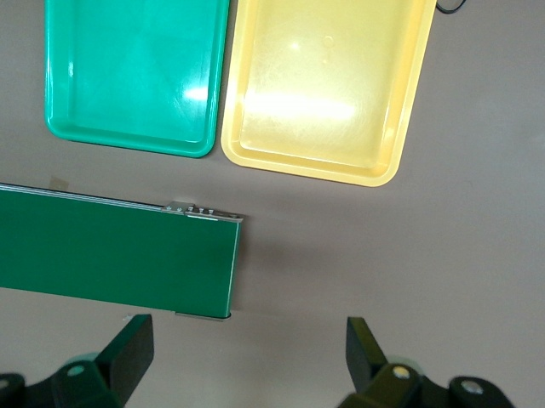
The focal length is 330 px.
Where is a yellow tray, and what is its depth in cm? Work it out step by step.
Pixel: (328, 89)
Opposite edges: (230, 71), (414, 95)
Size in pixels = √((414 - 230)² + (95 - 71)²) = 186 px
Actual size ≈ 26.3 cm
Depth = focal length × actual size / size in pixels = 330 × 26.3 / 186 = 46.7 cm
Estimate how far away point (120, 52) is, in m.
0.48
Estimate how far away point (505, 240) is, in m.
0.53
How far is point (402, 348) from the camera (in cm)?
57.5
